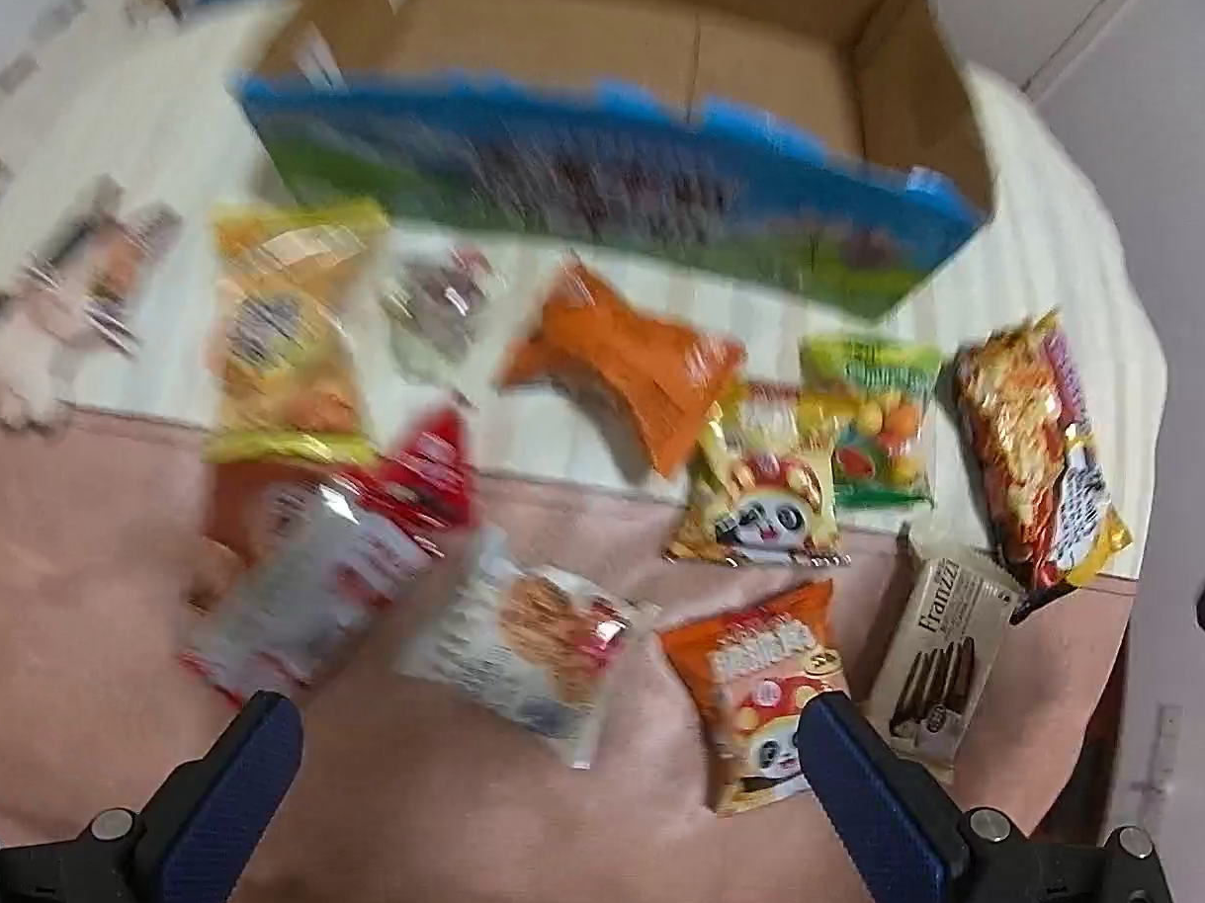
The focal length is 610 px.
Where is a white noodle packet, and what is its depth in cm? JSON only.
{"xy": [524, 648], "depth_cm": 29.0}
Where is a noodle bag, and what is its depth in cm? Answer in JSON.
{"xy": [1038, 460], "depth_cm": 26.5}
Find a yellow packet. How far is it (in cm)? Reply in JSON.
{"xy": [287, 332], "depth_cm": 29.8}
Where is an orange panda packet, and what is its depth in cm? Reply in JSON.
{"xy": [761, 688], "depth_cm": 27.1}
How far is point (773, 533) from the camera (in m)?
0.276
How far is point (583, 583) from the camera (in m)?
0.294
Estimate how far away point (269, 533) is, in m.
0.286
